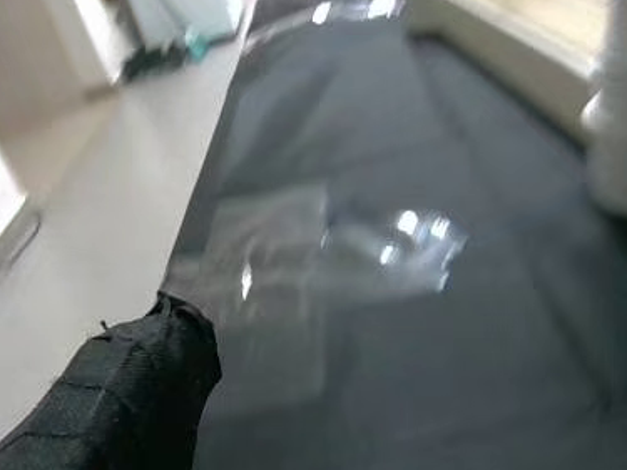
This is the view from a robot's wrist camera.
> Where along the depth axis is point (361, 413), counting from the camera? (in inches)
7.2
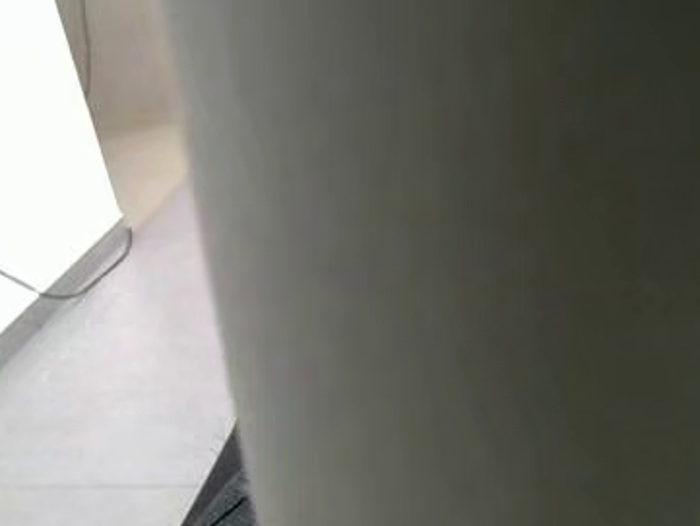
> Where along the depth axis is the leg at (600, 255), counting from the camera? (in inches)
1.8
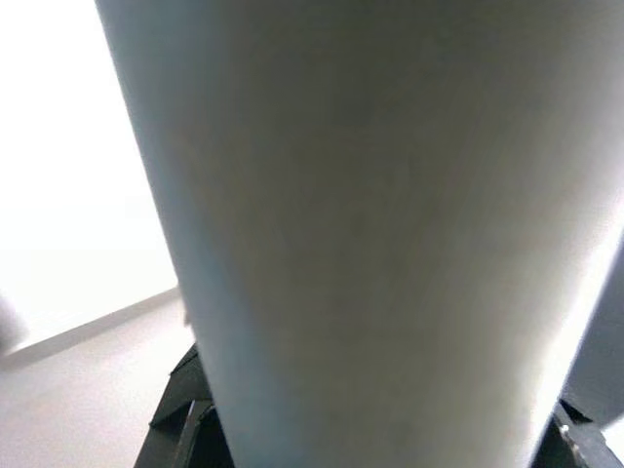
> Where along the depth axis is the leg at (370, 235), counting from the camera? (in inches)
1.6
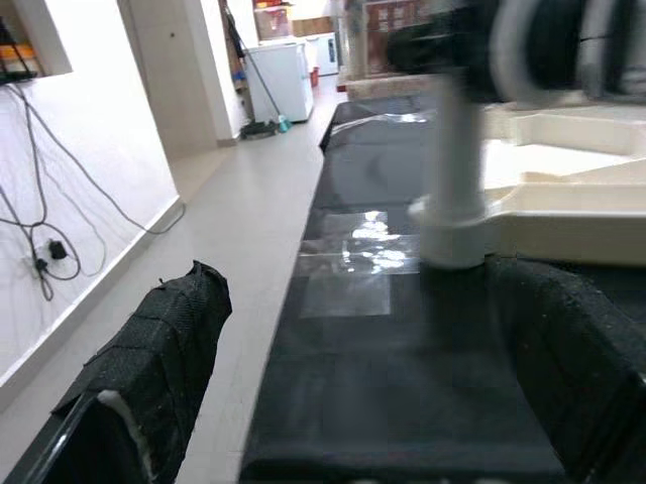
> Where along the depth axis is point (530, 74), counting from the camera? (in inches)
6.1
